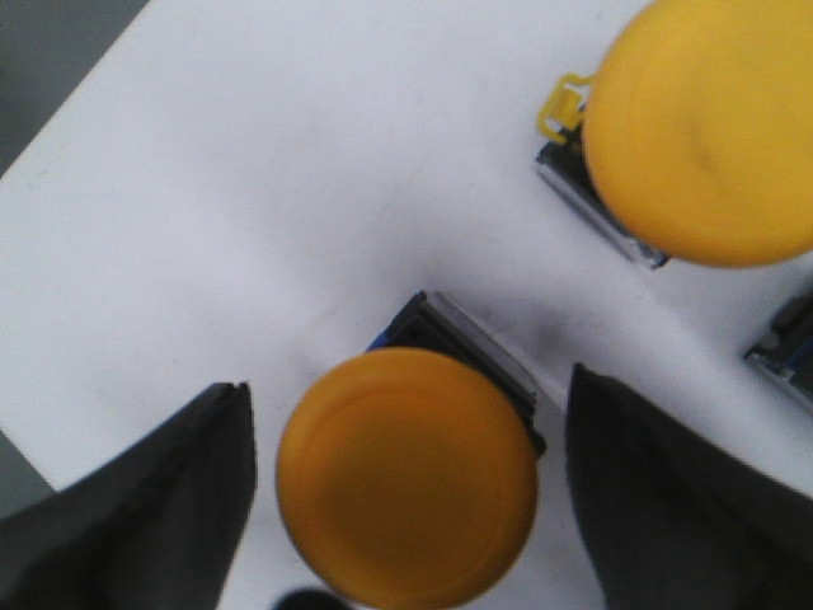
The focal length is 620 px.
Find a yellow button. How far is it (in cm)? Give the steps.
Position in the image: (408, 458)
Edges: (277, 479), (536, 479)
Apparent size = 536 - 277 = 259 px
Real size ≈ 3.8 cm
Depth = focal length × real size / apparent size = 620 × 3.8 / 259 = 9.1 cm
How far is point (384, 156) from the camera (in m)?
0.16
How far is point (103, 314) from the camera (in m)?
0.17
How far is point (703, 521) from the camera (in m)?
0.08
